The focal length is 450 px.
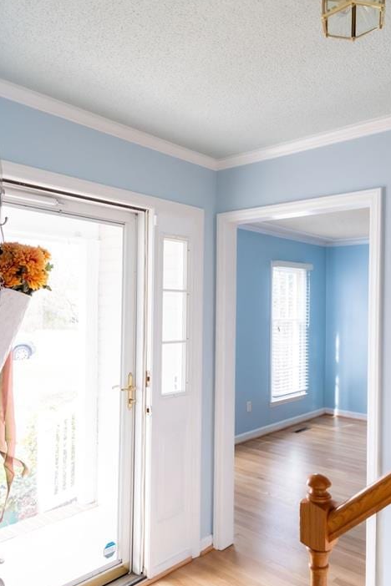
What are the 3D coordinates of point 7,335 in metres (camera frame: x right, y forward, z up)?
(-0.64, 1.56, -0.14)

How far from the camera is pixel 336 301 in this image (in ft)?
23.3

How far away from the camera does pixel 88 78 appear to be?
6.63 feet

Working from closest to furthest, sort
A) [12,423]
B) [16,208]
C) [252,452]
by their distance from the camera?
[12,423], [16,208], [252,452]

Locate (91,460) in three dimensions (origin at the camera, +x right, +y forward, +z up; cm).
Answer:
(-77, 335, -124)

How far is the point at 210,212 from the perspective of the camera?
314cm

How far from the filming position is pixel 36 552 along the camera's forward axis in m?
2.85

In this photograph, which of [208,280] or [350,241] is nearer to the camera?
[208,280]

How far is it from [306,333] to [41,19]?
5.86 meters

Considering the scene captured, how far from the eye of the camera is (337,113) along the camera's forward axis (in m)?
2.35

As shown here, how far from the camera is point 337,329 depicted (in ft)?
23.2

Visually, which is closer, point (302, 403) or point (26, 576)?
point (26, 576)

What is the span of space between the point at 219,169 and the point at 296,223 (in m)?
2.84

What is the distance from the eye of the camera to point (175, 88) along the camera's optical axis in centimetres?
210

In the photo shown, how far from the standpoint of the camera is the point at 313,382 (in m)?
6.92

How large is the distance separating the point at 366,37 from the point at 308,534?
1674 millimetres

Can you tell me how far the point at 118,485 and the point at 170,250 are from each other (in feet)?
4.94

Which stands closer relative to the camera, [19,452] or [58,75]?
[58,75]

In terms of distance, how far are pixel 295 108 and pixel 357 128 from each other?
43 centimetres

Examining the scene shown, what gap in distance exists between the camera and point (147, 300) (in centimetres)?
279

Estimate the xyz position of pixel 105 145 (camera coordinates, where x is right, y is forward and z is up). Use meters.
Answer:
(-0.50, 2.52, 0.82)

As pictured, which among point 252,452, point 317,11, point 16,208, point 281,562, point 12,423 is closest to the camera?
point 317,11

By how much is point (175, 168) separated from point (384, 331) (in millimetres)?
1599
